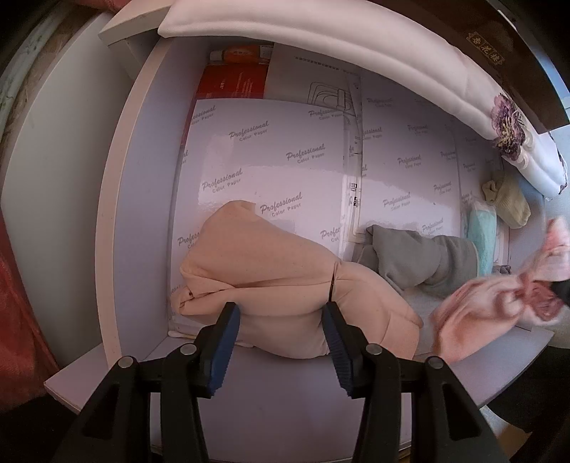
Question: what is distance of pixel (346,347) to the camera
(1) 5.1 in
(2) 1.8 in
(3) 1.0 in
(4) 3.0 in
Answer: 4

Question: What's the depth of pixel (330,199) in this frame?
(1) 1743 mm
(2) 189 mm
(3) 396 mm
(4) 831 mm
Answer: 2

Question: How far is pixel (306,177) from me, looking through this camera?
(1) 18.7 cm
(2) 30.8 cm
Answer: 1

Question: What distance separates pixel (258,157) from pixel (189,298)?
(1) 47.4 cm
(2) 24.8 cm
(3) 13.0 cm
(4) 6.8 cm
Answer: 3

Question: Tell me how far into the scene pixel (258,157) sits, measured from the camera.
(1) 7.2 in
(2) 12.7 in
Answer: 1

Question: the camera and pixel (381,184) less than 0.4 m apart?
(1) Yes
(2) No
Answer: 1

